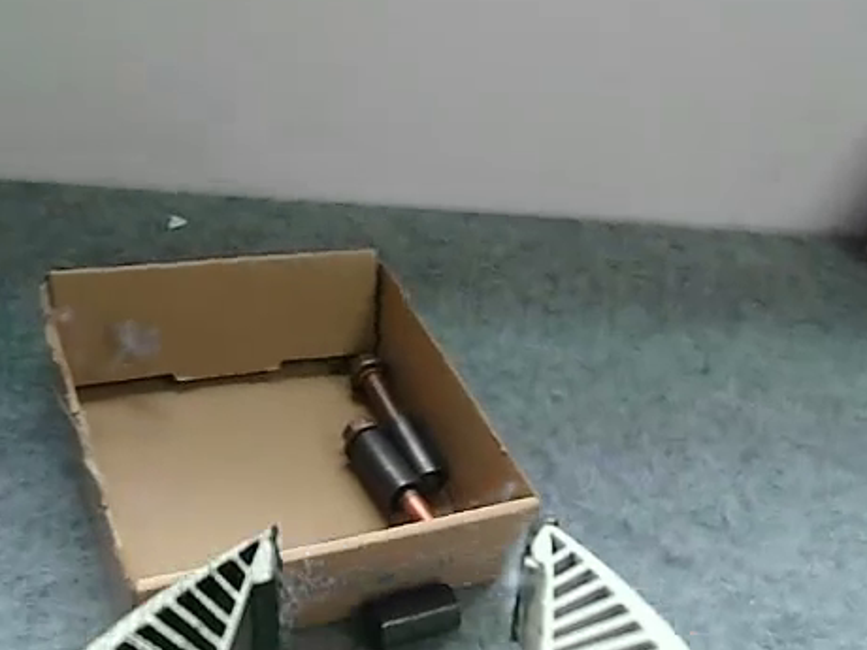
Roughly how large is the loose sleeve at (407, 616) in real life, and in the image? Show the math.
Real size ≈ 3.7 cm
Endpoints: (360, 629), (457, 603)
Apparent size = √((457 − 360)² + (629 − 603)²) = 100 px
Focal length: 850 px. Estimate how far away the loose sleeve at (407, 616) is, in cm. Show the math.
Depth = focal length × real size ÷ apparent size = 850 × 3.7 ÷ 100 = 31.4 cm
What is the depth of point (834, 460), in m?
0.441
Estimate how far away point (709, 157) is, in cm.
54.6
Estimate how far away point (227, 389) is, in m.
0.388
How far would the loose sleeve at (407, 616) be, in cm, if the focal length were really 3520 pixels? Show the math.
Depth = focal length × real size ÷ apparent size = 3520 × 3.7 ÷ 100 = 130.2 cm
